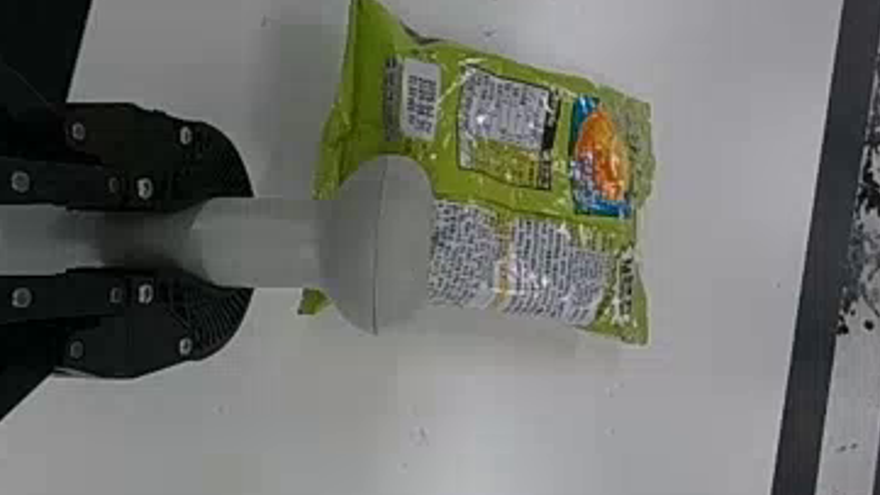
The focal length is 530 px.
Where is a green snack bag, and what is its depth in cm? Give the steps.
Position in the image: (527, 140)
Endpoints: (471, 306), (521, 64)
Apparent size = sqrt((521 - 471)^2 + (306 - 64)^2) = 247 px
Actual size: about 13.5 cm
Depth = focal length * actual size / apparent size = 530 * 13.5 / 247 = 29.0 cm
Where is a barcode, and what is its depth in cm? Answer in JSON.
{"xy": [420, 110], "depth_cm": 25.9}
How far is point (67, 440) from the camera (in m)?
0.244
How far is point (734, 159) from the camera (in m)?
0.452
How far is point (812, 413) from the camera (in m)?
1.856
